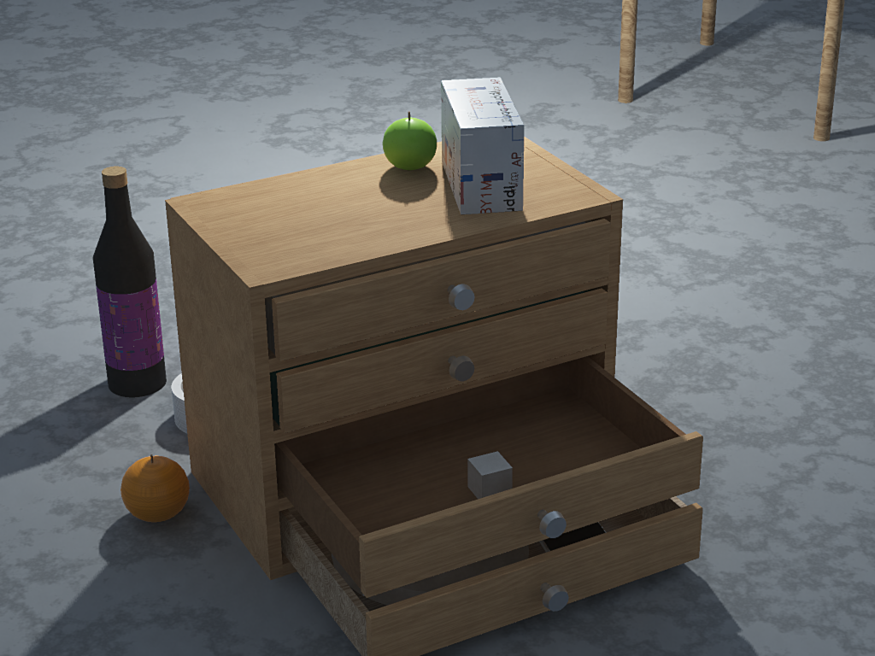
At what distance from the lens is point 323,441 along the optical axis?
181.4 cm

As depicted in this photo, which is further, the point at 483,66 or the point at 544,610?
the point at 483,66

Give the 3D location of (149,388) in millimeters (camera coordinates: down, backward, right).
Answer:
(78, -2147, -374)

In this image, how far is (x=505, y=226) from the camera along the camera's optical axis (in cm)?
175.1

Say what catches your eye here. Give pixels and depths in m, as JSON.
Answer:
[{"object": "bottle", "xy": [127, 296], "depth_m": 2.077}]

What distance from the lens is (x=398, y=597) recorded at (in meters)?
1.721

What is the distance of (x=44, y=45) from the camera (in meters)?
3.401

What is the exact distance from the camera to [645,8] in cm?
358.3

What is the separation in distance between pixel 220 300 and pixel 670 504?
53.5 cm

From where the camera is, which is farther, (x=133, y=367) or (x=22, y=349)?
(x=22, y=349)

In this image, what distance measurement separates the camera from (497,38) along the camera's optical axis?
3415 mm

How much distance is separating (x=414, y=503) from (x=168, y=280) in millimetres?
833

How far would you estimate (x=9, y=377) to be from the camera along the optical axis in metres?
2.194

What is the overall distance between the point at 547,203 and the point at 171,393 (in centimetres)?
62.4

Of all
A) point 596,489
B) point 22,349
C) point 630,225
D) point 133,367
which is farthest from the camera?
point 630,225

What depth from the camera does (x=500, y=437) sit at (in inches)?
73.09

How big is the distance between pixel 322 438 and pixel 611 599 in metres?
0.356

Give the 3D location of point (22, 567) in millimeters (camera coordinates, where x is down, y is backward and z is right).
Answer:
(264, -1824, -457)
